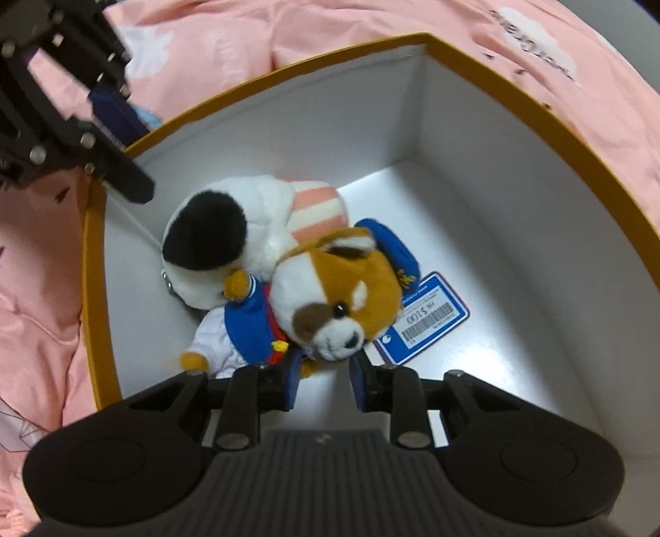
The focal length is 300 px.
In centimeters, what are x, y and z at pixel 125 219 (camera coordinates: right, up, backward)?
(-10.7, 3.1, -14.1)

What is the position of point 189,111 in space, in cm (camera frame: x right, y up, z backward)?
(-6.6, 8.0, -12.5)

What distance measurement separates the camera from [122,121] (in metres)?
0.116

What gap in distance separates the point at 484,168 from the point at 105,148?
0.625 ft

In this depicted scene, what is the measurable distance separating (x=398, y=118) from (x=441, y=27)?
0.178 m

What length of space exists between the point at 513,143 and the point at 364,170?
0.113 metres

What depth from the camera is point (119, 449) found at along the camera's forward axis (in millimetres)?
46

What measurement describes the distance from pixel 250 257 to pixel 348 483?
10.8 centimetres

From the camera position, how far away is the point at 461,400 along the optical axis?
68 mm

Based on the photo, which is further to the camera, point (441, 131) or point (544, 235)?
point (441, 131)

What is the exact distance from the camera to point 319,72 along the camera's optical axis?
5.42 inches

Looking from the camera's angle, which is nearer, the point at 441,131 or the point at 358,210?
the point at 441,131

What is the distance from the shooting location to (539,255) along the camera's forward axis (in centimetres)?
14.4

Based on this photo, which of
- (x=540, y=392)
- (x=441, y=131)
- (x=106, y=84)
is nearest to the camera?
(x=106, y=84)

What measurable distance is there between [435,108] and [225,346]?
0.183 metres

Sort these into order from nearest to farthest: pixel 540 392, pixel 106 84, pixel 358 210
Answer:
pixel 106 84, pixel 540 392, pixel 358 210

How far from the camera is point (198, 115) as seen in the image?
128mm

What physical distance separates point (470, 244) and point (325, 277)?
0.378 feet

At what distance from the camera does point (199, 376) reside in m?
0.081

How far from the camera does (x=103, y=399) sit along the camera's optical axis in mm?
82

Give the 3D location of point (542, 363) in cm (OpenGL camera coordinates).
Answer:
(13.4, -5.3, -15.0)

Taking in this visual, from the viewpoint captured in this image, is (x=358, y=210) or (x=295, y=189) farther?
(x=358, y=210)

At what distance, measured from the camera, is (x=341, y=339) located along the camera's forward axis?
0.124 m
